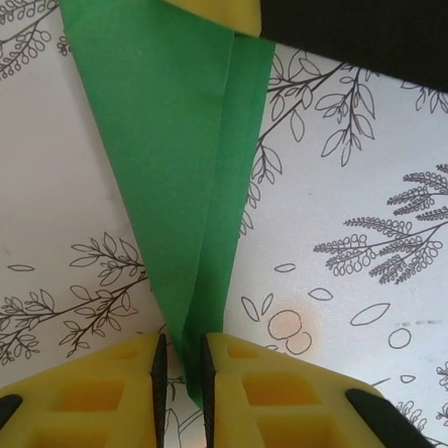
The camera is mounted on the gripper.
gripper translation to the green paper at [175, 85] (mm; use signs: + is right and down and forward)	[-2, -58, 23]
